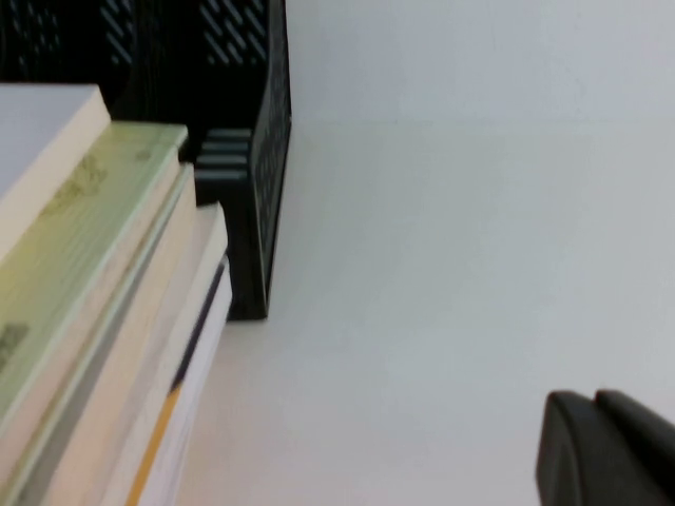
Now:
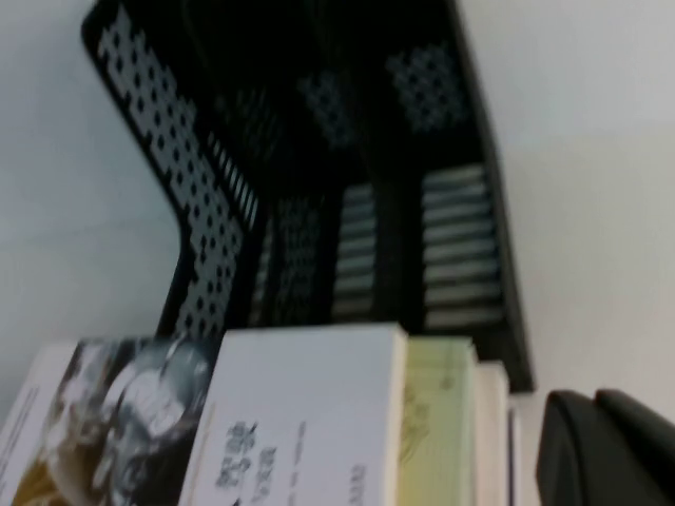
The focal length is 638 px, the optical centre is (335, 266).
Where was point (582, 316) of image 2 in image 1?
[331, 255]
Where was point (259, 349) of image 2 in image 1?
out of view
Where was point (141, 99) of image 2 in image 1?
out of view
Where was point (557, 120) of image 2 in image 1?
[339, 115]
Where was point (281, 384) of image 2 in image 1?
out of view
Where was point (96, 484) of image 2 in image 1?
out of view
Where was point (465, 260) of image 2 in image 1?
hidden
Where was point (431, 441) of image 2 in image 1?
[99, 197]
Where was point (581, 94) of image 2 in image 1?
[363, 90]
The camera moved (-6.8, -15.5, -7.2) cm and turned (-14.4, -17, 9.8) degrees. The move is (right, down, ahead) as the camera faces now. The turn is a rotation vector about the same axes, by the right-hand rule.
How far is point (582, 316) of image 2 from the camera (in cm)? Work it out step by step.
Same point in image 1: (331, 255)
Lens distortion: small
With the camera's turn undone = (331, 255) rotated by (14.4, 17, -9.8) degrees = (513, 70)
Shift in y = 70 - 316 = -246 px
Pixels from centre = 70 - 266 = -196 px
Depth = (focal length * move down - pixels from centre * move ahead) / shift = (638 * (-15.5) - (-196) * (-7.2)) / (-246) = (-9889 - 1411.2) / (-246) = -11300.2 / (-246) = 45.9 cm
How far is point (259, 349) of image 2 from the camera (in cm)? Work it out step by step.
Same point in image 1: out of view, so can't triangulate
Estimated depth: about 36.6 cm
